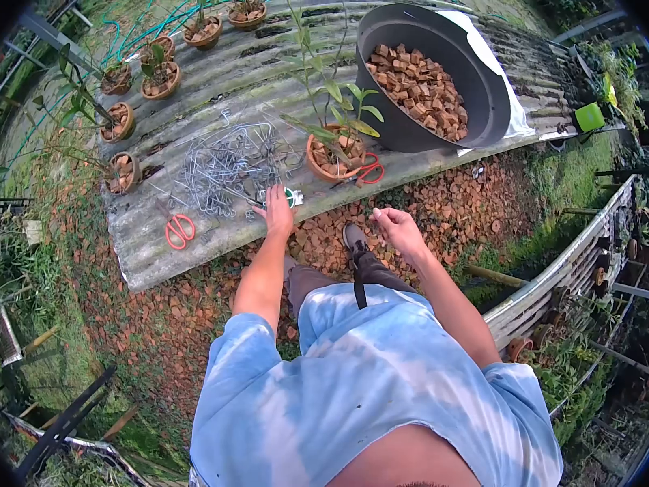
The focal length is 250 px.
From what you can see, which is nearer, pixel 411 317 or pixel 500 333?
pixel 411 317

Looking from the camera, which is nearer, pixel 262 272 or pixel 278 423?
pixel 278 423

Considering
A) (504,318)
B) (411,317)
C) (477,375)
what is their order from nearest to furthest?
1. (477,375)
2. (411,317)
3. (504,318)

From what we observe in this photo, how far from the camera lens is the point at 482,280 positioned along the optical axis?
147.8 centimetres

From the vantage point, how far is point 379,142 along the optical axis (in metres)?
0.77

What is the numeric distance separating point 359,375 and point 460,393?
117 millimetres

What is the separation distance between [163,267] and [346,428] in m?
0.75

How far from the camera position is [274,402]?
218mm

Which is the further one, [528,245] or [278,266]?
[528,245]

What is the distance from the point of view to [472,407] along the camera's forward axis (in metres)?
0.18

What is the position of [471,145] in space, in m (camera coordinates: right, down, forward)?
(0.384, -0.259, 0.538)

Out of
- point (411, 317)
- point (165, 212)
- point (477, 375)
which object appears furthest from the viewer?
point (165, 212)

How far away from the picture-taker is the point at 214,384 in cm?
23.8

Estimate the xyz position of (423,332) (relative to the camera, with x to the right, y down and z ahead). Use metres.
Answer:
(0.163, 0.146, 0.369)

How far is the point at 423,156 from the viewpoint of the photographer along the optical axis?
0.80 m

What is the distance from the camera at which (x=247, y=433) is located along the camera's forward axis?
17.8cm

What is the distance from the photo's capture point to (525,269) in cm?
145.9

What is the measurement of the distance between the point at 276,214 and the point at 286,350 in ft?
3.17

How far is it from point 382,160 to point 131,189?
0.85m

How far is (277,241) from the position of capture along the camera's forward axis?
1.862ft

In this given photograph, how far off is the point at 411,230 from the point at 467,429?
0.39 meters

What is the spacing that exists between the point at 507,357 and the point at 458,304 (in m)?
0.88

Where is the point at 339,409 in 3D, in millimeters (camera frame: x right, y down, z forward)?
(14, 154, 195)
